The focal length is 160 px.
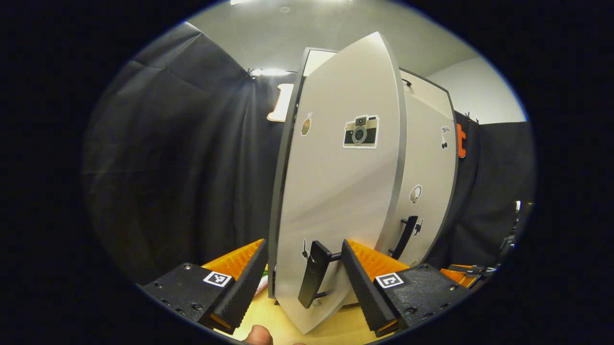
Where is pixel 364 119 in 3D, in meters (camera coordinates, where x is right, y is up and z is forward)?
(0.059, 0.065, 0.142)

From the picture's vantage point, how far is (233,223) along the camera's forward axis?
0.742 meters

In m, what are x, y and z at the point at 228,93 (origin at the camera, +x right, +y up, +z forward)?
(-0.424, 0.493, 0.632)

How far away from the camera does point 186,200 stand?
1.759 feet

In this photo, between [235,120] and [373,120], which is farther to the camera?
[235,120]

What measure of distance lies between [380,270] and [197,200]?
0.791 m

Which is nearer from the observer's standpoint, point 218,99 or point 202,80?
point 202,80

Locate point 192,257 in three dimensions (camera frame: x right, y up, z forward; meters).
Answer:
(-0.616, -0.509, 0.523)

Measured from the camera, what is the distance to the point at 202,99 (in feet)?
1.615

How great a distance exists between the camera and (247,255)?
10.1 centimetres

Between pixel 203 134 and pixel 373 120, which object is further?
pixel 203 134

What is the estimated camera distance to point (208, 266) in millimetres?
71

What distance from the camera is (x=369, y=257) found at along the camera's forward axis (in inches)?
3.91

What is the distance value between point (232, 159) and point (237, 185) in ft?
0.496

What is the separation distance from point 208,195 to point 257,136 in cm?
42.8

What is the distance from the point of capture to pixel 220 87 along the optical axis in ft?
1.861

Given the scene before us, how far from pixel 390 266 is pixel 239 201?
2.566 ft

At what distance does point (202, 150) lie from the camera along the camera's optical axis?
0.591 metres

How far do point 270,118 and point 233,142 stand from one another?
235mm

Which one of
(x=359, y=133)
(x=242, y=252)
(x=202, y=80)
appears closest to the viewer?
(x=242, y=252)

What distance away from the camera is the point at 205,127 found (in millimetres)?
571

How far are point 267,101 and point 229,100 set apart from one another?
216 mm

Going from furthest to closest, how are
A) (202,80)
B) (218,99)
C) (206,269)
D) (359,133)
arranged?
(218,99) → (202,80) → (359,133) → (206,269)
